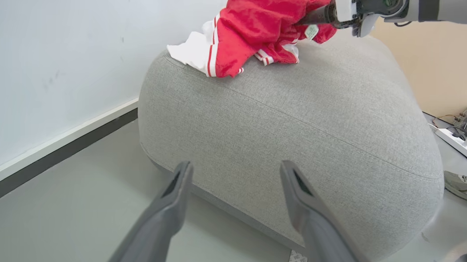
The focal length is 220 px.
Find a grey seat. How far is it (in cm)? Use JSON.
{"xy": [302, 127], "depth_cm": 32.2}
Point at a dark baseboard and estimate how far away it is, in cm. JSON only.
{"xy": [35, 168], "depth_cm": 48.7}
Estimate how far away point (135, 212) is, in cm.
49.5
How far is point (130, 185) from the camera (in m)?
0.543
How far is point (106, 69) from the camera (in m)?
0.546
